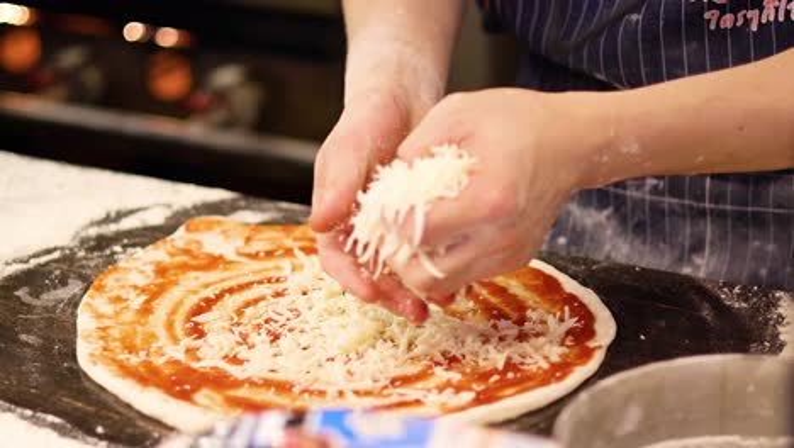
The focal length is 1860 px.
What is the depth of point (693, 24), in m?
1.351
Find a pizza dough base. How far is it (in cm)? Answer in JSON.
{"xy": [479, 413], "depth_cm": 108.8}
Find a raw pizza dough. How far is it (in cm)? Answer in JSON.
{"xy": [321, 335], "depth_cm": 118.0}
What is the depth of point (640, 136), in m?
1.139
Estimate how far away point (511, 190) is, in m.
1.064
